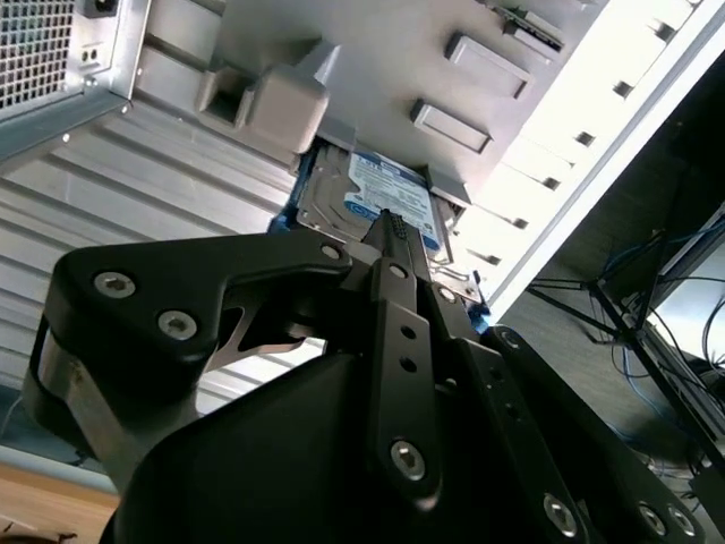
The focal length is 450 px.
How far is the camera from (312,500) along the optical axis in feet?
0.20

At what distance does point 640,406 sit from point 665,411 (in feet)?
0.32

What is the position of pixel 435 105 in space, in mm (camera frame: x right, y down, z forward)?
(52, -114, 311)

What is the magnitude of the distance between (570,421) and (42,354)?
105mm

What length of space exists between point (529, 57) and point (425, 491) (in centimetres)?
30.6

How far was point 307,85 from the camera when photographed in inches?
7.20

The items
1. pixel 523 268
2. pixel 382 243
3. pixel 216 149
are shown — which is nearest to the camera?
pixel 382 243

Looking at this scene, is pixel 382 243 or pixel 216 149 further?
pixel 216 149

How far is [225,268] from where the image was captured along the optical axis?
0.09 metres

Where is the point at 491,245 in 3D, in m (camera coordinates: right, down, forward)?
(0.110, -0.020, 0.381)

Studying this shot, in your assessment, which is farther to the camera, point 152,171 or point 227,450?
point 152,171

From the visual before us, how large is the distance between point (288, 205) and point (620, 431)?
6.289 feet

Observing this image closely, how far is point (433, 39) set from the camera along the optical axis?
0.29 m

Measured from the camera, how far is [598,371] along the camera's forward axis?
5.030ft

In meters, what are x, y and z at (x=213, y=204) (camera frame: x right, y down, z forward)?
(-0.121, -0.053, 0.367)

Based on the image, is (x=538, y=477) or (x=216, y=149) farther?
(x=216, y=149)

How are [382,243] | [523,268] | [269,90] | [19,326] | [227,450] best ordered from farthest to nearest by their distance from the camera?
[19,326] → [523,268] → [269,90] → [382,243] → [227,450]

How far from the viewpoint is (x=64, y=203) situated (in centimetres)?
36.9

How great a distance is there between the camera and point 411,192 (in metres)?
0.29

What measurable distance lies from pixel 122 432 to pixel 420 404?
4.6 cm

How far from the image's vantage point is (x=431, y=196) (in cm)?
30.7

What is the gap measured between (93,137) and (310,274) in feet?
1.05

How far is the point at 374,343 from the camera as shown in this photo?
0.09 meters
